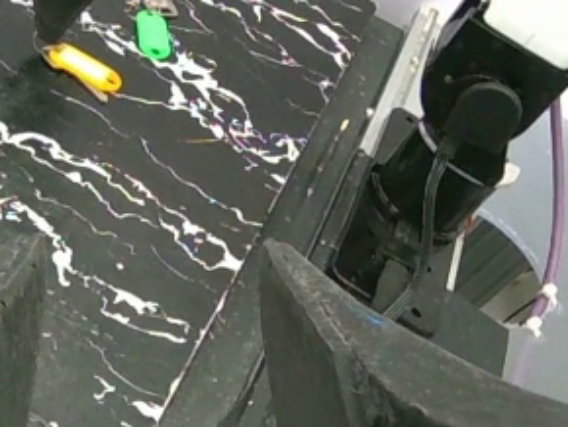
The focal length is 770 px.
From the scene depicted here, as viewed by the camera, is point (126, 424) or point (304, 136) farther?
point (304, 136)

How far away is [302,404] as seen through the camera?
0.111 m

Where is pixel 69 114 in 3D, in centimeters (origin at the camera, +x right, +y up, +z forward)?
(-12.5, 5.8, 43.5)

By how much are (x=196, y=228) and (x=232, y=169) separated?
61mm

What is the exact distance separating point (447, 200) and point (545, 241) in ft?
0.430

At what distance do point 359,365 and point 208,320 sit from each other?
1.008ft

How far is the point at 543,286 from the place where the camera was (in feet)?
1.760

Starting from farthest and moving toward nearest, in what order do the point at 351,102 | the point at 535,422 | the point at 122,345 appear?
1. the point at 351,102
2. the point at 122,345
3. the point at 535,422

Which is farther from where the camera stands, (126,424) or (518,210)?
(518,210)

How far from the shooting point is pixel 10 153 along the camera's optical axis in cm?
39.4

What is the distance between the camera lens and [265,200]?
468 mm

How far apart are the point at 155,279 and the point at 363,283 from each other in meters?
0.128

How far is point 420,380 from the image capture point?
3.34 inches

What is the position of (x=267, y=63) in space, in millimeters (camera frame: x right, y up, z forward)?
(-13, 110, 566)

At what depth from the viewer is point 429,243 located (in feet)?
1.620

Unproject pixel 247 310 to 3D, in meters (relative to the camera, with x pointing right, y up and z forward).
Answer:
(-0.020, -0.051, 0.411)

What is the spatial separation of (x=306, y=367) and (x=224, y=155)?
37.7cm

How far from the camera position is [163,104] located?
1.574 ft

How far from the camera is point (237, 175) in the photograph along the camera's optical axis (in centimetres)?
47.1

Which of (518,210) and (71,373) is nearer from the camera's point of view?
(71,373)

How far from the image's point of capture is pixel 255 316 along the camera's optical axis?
1.353 feet

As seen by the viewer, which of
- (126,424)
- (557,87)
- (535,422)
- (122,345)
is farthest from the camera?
(557,87)

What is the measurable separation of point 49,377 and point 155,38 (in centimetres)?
27.0
